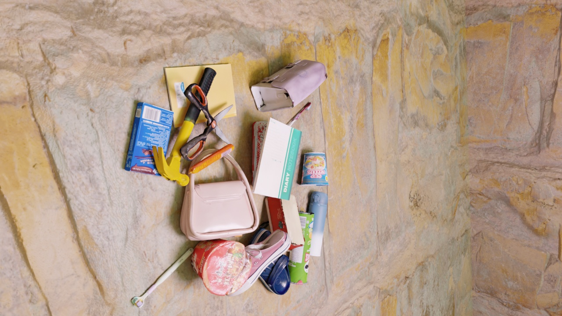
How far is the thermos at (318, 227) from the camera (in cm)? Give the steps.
Edge pixels: (318, 191), (315, 256)
Real size across the line of sight ~ 22.6 cm
Size in the image = sqrt((318 - 315)**2 + (256 - 191)**2) = 65 px
Focal length ~ 400 px
Depth = focal length * real size / size in the image = 400 * 22.6 / 65 = 139.1 cm
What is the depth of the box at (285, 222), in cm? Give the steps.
Edge pixels: (279, 199), (290, 249)
Real size across the line of sight ~ 15.6 cm
Size in the image = sqrt((290 - 279)**2 + (249 - 199)**2) = 51 px
Depth = focal length * real size / size in the image = 400 * 15.6 / 51 = 122.4 cm
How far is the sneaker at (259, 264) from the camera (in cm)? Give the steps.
Edge pixels: (288, 235), (228, 295)
Real size across the line of sight ~ 23.5 cm
Size in the image = sqrt((288 - 228)**2 + (295 - 235)**2) = 85 px
Depth = focal length * real size / size in the image = 400 * 23.5 / 85 = 110.6 cm
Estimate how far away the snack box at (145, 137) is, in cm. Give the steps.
Edge pixels: (156, 106), (142, 173)
Real size across the line of sight ~ 15.8 cm
Size in the image = sqrt((156 - 142)**2 + (173 - 106)**2) = 68 px
Depth = focal length * real size / size in the image = 400 * 15.8 / 68 = 92.9 cm
